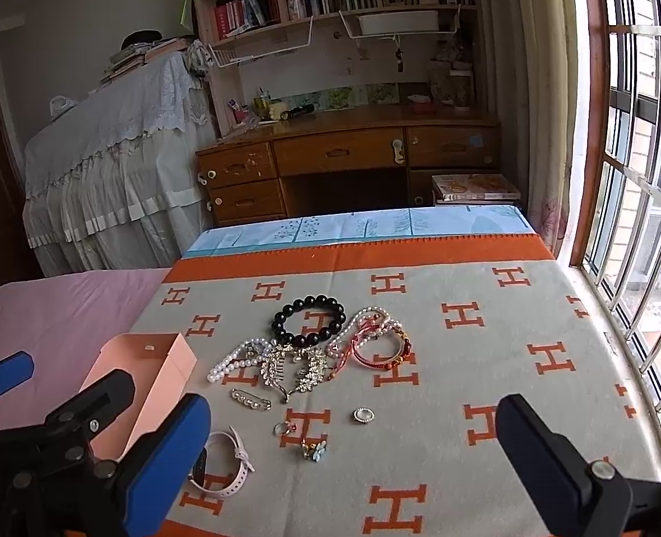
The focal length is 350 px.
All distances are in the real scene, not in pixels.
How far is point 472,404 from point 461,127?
40.95 inches

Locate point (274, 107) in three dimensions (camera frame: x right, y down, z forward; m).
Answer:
(-0.279, -0.778, 1.516)

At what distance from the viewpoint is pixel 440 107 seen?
4.072 ft

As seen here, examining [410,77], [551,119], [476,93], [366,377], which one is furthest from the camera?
[410,77]

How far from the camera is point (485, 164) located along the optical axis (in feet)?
3.629

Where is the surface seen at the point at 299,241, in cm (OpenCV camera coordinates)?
(-5.4, -4.8, 60.8)

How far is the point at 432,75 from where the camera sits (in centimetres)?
133.1

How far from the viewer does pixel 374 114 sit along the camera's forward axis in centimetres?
127.9

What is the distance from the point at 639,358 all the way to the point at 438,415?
2.394ft

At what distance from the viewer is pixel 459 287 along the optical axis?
428 mm

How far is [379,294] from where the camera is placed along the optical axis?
44.6cm

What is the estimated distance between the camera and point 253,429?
1.004 ft

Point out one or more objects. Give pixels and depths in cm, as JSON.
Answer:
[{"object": "watch", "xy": [223, 466], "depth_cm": 27.5}]

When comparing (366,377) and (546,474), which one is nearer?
(546,474)

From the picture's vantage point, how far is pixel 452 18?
3.328ft

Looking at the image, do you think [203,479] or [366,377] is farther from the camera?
[366,377]

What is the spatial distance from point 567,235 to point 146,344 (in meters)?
0.947

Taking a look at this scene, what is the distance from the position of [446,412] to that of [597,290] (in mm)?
877
